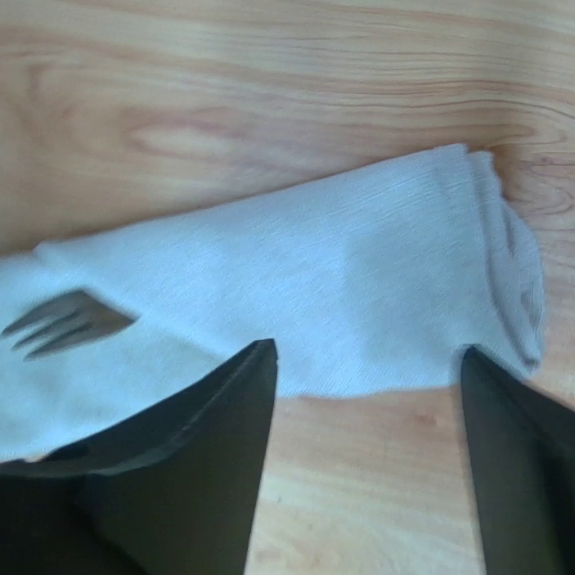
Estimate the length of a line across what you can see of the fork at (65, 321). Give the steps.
Actual size ≈ 2.3 cm
Endpoints: (58, 296), (73, 346)
Apparent size = √((73 − 58)² + (346 − 296)²) = 52 px
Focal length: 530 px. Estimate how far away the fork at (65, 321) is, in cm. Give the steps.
Distance = focal length × actual size / apparent size = 530 × 2.3 / 52 = 23.4 cm
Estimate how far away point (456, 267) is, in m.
0.18
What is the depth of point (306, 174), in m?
0.20
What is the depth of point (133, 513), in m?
0.06
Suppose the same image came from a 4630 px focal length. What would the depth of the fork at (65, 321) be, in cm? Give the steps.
Distance = focal length × actual size / apparent size = 4630 × 2.3 / 52 = 204.8 cm
